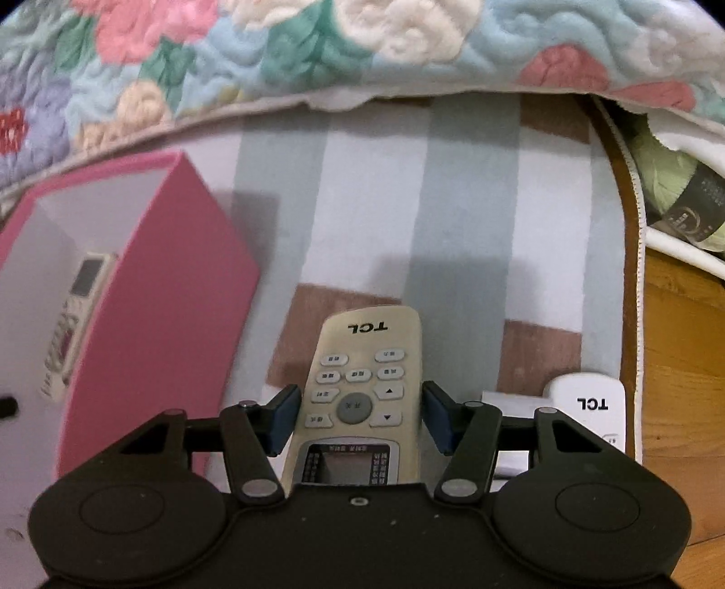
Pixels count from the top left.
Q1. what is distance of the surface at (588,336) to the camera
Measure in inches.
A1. The distance between the lens and the surface at (588,336) is 7.0 inches.

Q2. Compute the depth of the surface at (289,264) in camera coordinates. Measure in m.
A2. Relative to the camera, the surface at (289,264) sits at a depth of 0.219 meters.

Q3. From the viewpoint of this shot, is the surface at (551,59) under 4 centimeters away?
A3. No

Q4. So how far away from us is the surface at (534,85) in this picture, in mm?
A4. Measured from the camera, the surface at (534,85) is 113 millimeters away.

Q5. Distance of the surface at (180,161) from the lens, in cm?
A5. From where the picture was taken, the surface at (180,161) is about 12.6 centimeters away.

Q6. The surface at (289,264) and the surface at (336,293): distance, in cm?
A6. The straight-line distance between the surface at (289,264) and the surface at (336,293) is 3.9 centimeters.

